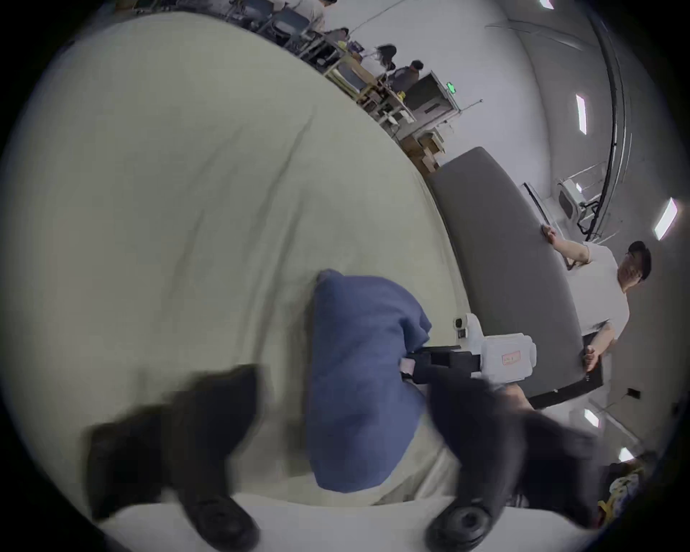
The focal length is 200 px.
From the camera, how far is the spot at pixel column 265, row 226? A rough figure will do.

187 mm

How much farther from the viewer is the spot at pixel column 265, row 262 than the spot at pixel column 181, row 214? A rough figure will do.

51 mm

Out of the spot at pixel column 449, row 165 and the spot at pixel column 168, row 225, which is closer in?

the spot at pixel column 168, row 225

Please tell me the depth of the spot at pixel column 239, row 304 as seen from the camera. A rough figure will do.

146 mm

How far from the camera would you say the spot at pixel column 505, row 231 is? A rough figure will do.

789 mm

